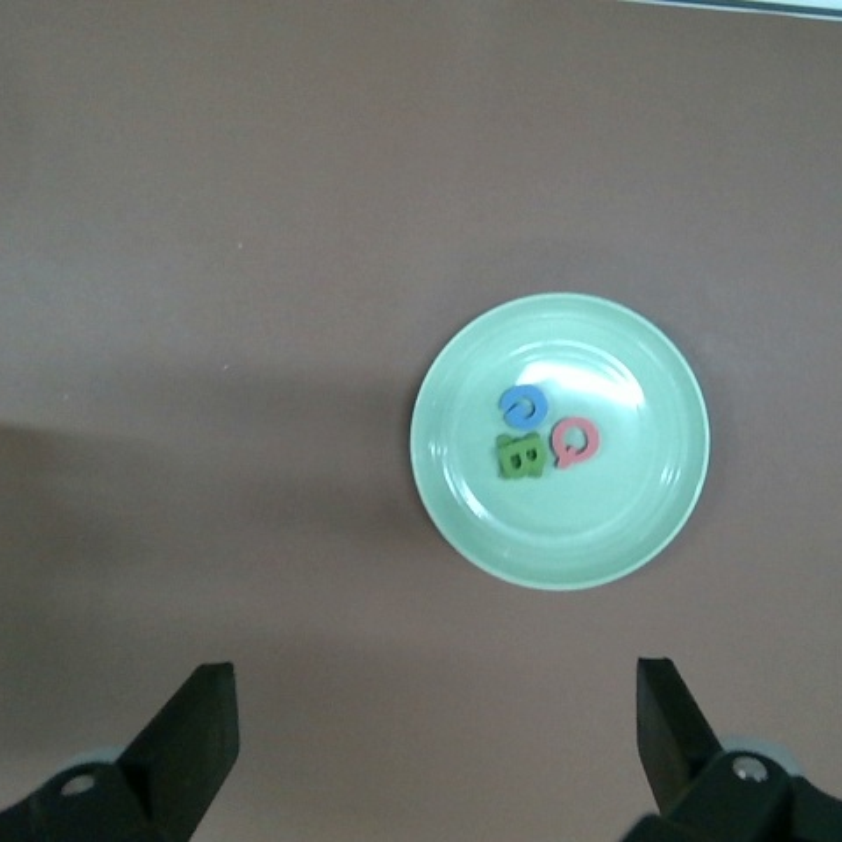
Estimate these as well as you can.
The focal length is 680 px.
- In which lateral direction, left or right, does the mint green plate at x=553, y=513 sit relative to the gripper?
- Right.
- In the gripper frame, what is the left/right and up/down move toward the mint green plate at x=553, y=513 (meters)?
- 0.064 m to the right; 0.038 m down.
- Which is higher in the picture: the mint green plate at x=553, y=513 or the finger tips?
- The mint green plate at x=553, y=513.
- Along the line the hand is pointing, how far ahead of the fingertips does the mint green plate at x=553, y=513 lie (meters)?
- Approx. 0.306 m.
